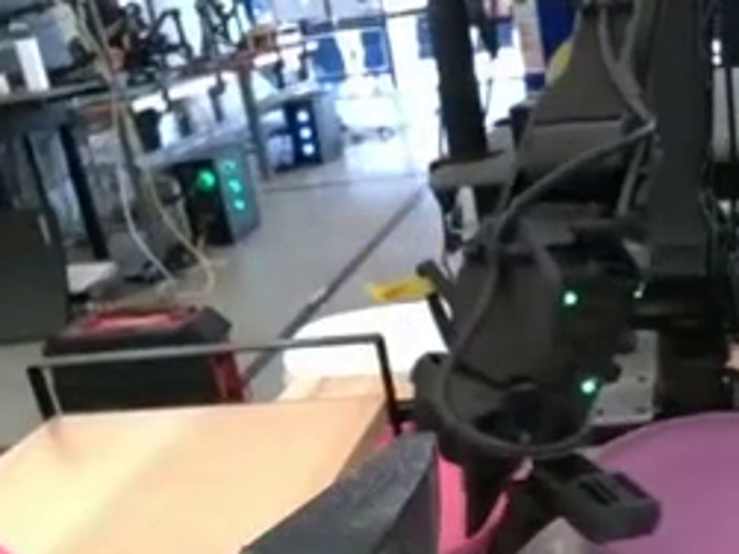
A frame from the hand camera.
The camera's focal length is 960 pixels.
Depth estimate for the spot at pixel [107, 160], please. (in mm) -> 4536 millimeters
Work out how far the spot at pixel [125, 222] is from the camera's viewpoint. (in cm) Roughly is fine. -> 447 centimeters
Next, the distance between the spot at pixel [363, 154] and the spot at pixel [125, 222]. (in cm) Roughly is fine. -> 149 centimeters
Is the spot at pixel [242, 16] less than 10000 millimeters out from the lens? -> Yes
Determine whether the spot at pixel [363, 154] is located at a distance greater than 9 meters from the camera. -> No
